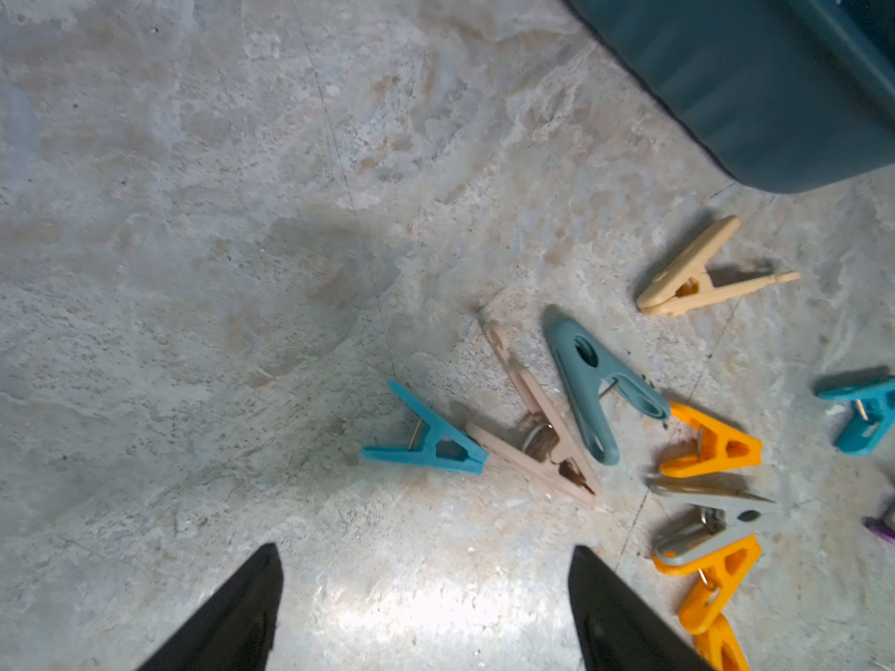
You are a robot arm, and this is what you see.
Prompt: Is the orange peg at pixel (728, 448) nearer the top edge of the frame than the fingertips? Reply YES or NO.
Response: YES

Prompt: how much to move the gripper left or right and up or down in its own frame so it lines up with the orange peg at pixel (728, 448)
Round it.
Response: 14 cm to the right and 3 cm down

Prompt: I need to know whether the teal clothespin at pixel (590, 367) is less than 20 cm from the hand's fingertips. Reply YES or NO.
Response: YES

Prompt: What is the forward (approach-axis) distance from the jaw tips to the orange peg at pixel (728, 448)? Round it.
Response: 7 cm

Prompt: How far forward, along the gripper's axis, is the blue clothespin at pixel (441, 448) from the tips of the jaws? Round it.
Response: 5 cm

